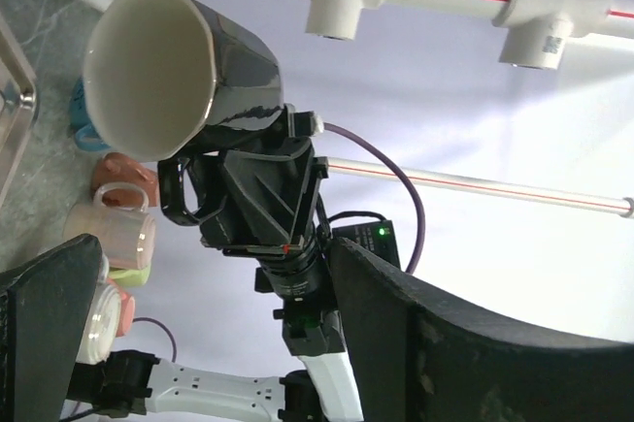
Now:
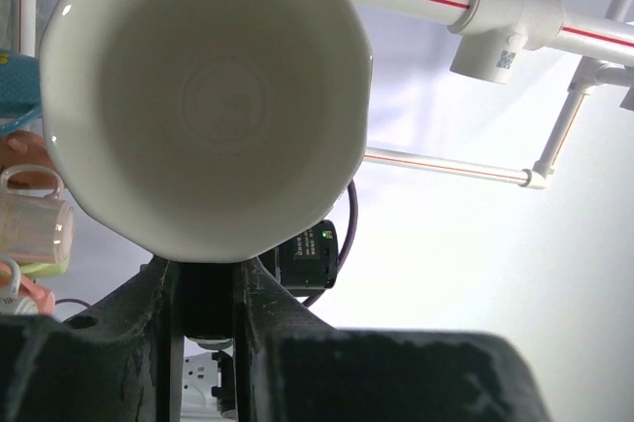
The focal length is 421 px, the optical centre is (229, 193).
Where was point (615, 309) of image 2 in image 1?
out of view
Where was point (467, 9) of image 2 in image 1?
[507, 1]
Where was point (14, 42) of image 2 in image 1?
hidden
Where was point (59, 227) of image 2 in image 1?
[142, 236]
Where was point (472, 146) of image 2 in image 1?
[563, 180]
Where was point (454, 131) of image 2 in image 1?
[541, 165]
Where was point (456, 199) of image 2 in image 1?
[549, 237]
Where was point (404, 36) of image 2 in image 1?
[477, 70]
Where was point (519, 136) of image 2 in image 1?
[623, 170]
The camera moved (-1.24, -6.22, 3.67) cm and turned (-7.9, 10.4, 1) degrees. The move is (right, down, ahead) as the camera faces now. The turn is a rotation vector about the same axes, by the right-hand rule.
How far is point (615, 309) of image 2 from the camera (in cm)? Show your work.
Same point in image 1: out of view, so can't triangulate
Depth ≈ 113.3 cm
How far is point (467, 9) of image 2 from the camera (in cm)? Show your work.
Same point in image 1: (507, 1)
Lens distortion: small
Without the rotation = (507, 1) rotated by (7.9, -10.4, -1) degrees = (420, -55)
Shift in y = -55 - 9 = -64 px
Pixels from centre = -55 - 193 = -248 px
Depth = (focal length * move down - pixels from centre * move ahead) / shift = (421 * (-6.22) - (-248) * 3.67) / (-64) = (-2618.62 - (-910.16)) / (-64) = -1708.46 / (-64) = 26.7 cm
